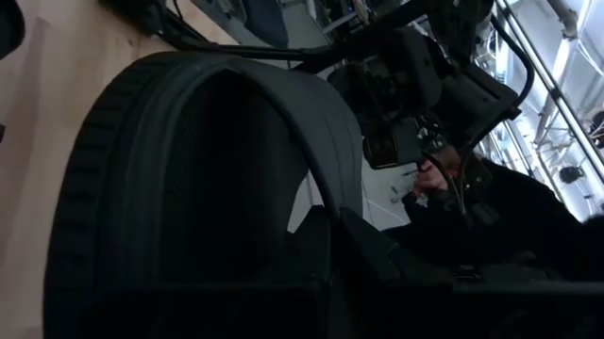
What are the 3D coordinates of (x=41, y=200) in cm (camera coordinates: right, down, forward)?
(-30.6, 3.2, 35.2)

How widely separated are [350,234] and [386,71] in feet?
0.590

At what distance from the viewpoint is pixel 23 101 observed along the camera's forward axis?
37.2 cm

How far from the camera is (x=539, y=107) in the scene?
3992 mm

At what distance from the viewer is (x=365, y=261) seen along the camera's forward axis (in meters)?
0.069

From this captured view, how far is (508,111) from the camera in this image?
280 millimetres

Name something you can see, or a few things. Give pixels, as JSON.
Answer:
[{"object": "strap", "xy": [282, 104]}]

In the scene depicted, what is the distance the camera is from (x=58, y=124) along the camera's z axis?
397mm

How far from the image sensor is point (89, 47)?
1.575 ft

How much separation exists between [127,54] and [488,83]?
571 millimetres

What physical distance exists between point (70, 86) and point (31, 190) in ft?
0.550

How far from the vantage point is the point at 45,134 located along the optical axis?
38.1 cm

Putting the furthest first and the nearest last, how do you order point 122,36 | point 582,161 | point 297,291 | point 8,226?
point 582,161 → point 122,36 → point 8,226 → point 297,291

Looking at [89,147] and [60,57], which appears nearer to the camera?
[89,147]

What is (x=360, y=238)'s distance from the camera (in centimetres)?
8.0

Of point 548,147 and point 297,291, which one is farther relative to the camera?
point 548,147

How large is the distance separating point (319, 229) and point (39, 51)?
0.522 m

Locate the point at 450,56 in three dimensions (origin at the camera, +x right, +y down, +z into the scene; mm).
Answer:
(139, -111, 288)
